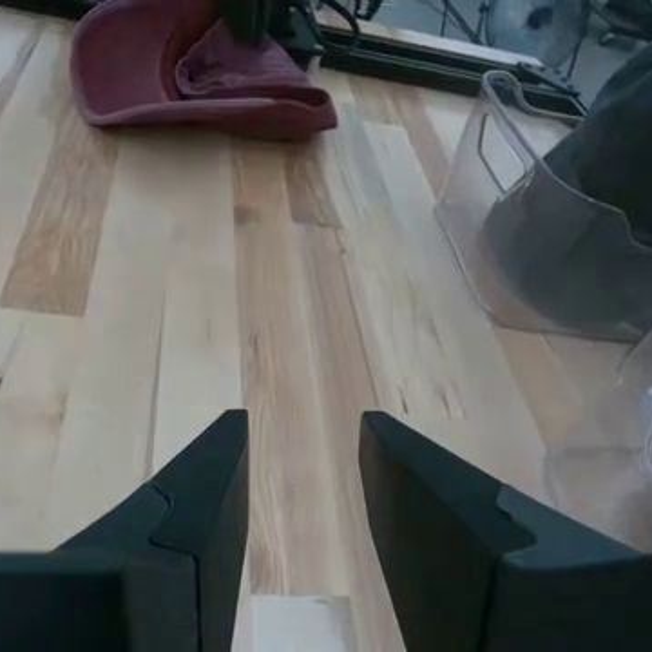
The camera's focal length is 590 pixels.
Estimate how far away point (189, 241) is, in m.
0.39
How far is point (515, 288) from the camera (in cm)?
38.8
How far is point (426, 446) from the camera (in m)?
0.09
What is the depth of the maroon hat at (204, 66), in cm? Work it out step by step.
Actual span ≈ 21.2 cm
Endpoints: (70, 57), (305, 74)
Span in pixels = √((305 − 70)² + (74 − 57)²) = 236 px
Depth = focal length × actual span ÷ span in pixels = 590 × 21.2 ÷ 236 = 53.0 cm
